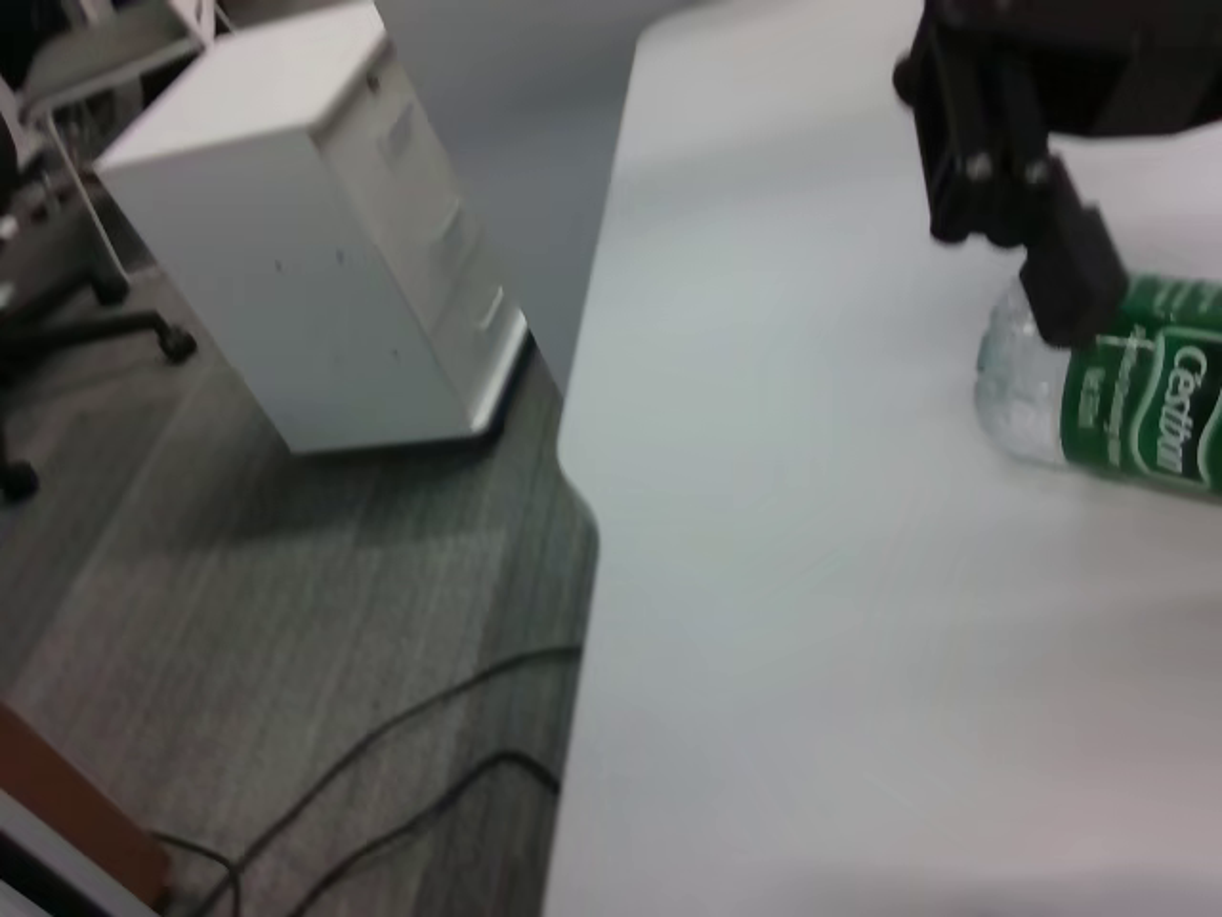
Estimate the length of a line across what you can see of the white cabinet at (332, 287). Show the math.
Physical size ≈ 63.2 cm
Opposite edges: (214, 45), (408, 444)
Apparent size = √((408 - 214)² + (444 - 45)²) = 444 px
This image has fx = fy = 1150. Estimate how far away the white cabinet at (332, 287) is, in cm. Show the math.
Depth = focal length × physical size / apparent size = 1150 × 63.2 / 444 = 163.7 cm
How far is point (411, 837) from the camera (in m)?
1.30
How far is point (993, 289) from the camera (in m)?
0.44
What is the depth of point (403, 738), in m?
1.41
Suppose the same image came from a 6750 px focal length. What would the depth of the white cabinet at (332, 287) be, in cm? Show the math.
Depth = focal length × physical size / apparent size = 6750 × 63.2 / 444 = 960.8 cm
